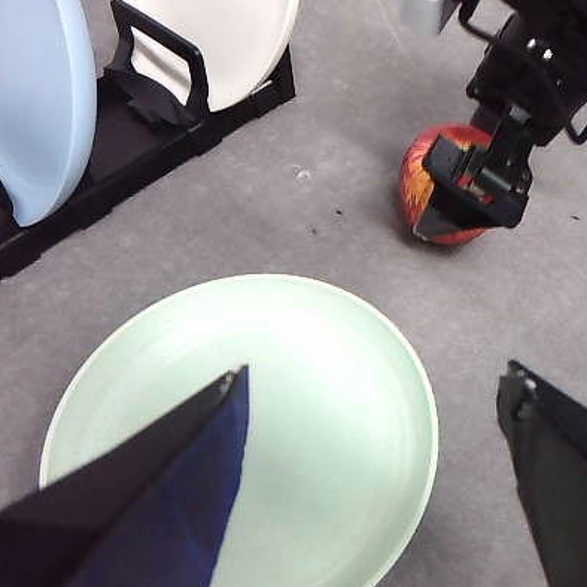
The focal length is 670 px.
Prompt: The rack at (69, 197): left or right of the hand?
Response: Left.

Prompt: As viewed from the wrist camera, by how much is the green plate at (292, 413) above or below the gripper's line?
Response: 14.7 centimeters down.

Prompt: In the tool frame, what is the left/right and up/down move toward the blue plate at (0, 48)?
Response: 24.7 centimeters left and 3.9 centimeters up.

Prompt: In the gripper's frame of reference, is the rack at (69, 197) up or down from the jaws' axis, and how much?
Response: 4.5 centimeters down.

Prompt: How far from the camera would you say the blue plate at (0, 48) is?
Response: ~44.7 centimeters.

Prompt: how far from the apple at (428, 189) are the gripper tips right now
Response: ~29.6 centimeters.

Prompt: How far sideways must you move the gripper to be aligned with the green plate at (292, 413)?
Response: 4.7 centimeters left.

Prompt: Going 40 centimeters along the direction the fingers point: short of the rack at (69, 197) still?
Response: No.

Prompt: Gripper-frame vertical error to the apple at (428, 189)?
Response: 4.0 centimeters down.

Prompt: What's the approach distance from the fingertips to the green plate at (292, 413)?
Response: ~20.9 centimeters.

